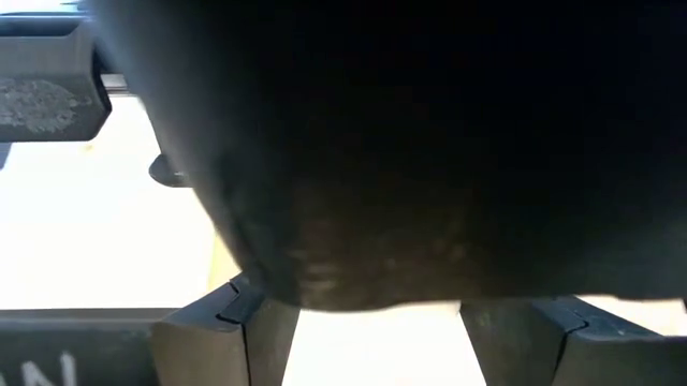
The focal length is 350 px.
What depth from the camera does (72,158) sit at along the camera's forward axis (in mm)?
355

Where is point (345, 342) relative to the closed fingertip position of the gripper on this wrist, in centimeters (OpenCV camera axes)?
(-1.1, 15.0, 29.2)

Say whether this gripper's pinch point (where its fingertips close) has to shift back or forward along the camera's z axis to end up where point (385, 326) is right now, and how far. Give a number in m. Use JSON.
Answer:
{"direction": "forward", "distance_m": 0.296}

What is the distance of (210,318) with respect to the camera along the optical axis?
0.059 m

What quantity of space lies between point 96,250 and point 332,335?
257 mm

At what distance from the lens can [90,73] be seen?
75 millimetres

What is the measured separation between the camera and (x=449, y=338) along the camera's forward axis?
1.321ft

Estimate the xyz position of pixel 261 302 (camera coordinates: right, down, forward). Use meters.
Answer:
(-0.017, 0.021, 0.068)

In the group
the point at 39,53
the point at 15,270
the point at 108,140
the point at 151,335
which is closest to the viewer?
the point at 151,335

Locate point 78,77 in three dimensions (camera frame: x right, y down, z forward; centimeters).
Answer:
(-5.9, -2.6, 7.5)

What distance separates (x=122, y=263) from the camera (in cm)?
31.2

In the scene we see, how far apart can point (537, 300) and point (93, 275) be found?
362 mm

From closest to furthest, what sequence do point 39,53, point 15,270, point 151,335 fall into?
point 151,335
point 39,53
point 15,270

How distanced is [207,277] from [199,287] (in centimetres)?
1.1

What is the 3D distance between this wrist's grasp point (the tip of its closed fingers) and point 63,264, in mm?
340

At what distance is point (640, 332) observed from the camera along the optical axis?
0.049 m

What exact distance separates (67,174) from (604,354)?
17.35 inches

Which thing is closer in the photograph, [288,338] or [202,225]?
[288,338]

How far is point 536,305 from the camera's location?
6.5 centimetres

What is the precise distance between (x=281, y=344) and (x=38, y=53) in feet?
0.273

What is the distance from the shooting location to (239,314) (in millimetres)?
61

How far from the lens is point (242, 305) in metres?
0.065

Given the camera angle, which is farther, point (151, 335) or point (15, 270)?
point (15, 270)

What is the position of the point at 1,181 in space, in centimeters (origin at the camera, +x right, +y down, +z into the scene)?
(-34.6, -1.5, 34.6)

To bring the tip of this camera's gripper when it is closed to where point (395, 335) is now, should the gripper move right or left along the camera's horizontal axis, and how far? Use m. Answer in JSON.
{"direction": "right", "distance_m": 0.048}

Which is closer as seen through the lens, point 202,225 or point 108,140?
point 202,225
